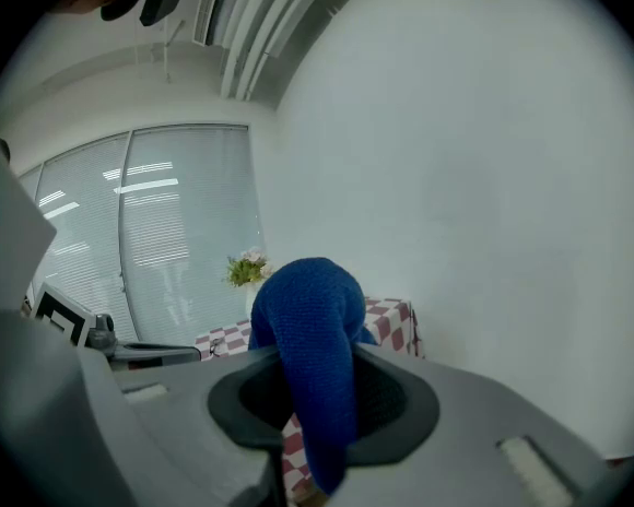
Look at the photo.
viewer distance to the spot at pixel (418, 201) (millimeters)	519
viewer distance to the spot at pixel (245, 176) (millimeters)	1267
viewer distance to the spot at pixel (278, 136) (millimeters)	1395
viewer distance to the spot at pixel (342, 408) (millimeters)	62
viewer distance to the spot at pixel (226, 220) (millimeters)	1168
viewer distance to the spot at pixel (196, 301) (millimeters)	994
